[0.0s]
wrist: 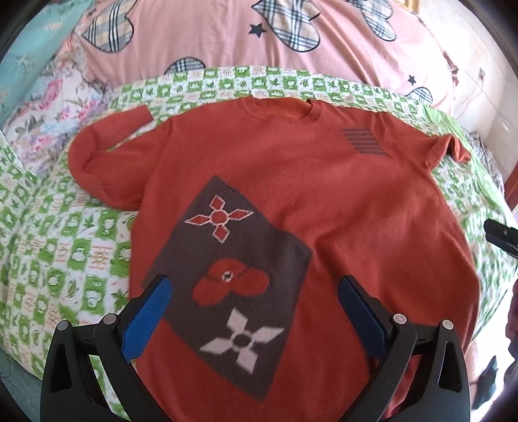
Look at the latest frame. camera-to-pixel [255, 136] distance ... 31.2 cm
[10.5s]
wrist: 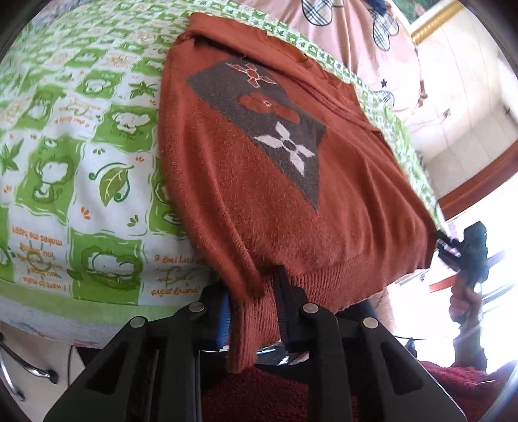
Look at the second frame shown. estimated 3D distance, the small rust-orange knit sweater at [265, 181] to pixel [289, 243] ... 4.3 cm
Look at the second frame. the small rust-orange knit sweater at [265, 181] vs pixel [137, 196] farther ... the small rust-orange knit sweater at [265, 181]
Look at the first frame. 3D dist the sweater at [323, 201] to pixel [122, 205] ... 26.9 cm
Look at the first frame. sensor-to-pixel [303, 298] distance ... 17.3 cm
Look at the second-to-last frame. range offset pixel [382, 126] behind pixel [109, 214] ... 12.3 cm
